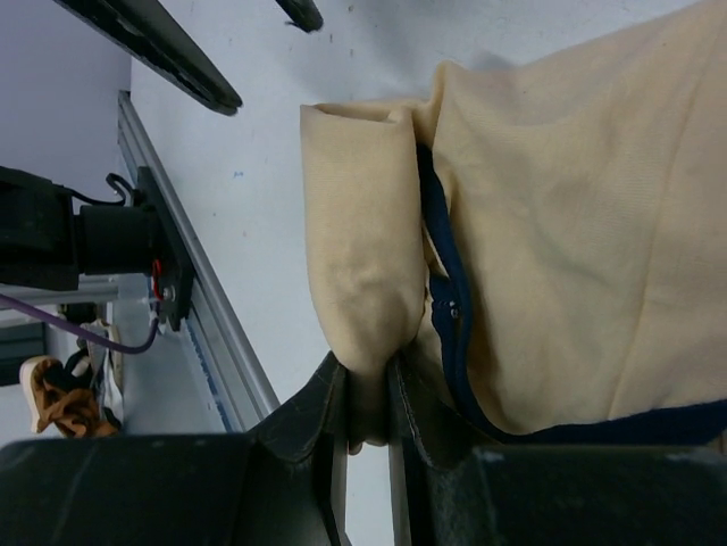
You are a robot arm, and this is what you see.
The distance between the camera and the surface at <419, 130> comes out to 121 millimetres.
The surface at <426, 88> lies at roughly 136 millimetres from the camera.
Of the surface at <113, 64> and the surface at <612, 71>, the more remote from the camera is the surface at <113, 64>.
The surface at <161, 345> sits 447 millimetres from the camera.
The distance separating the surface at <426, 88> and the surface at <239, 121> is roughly 161 millimetres.
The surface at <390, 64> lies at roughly 149 millimetres from the camera.
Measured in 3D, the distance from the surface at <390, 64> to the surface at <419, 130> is 43 millimetres.
